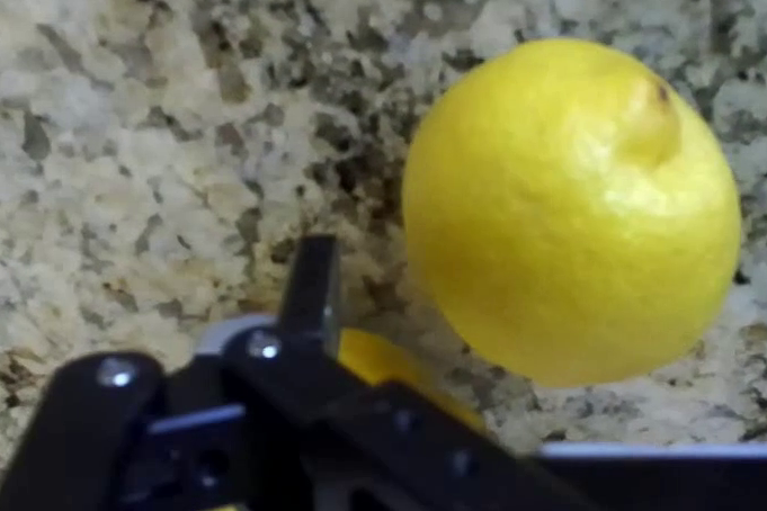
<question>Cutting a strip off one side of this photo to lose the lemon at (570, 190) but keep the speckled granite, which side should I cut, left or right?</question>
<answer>right</answer>
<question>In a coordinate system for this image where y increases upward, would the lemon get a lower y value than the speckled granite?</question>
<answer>yes</answer>
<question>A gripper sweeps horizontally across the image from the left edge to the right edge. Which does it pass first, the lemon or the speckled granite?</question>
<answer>the speckled granite</answer>
